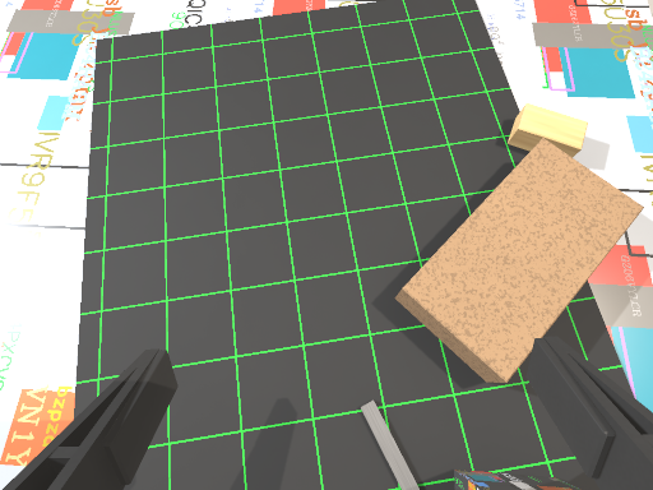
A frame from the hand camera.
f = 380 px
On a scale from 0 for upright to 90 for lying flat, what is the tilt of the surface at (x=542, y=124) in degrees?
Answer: 90
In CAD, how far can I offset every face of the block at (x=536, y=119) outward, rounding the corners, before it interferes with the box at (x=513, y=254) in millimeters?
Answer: 9
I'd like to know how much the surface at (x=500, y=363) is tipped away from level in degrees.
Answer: 1
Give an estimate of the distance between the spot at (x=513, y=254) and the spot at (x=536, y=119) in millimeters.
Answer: 103
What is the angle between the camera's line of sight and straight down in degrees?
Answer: 19
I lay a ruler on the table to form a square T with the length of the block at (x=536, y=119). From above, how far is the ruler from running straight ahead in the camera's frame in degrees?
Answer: 24
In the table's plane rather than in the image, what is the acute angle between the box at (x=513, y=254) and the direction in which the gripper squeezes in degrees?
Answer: 44
